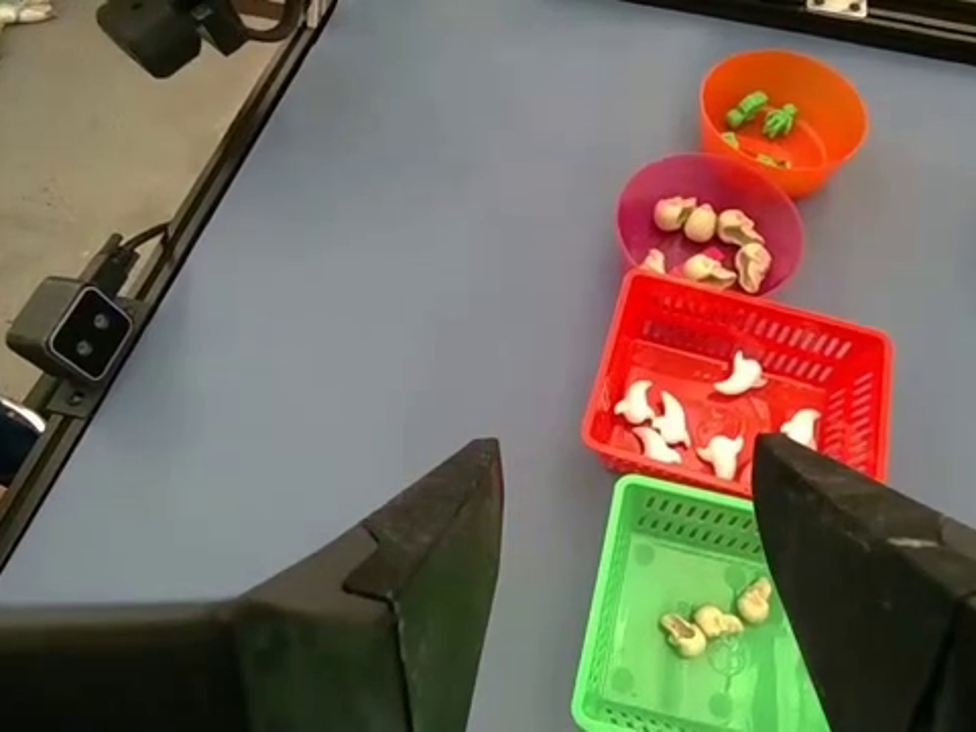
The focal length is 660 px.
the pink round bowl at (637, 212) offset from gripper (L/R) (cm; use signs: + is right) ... 3.6
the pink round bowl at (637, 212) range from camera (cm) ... 43.9
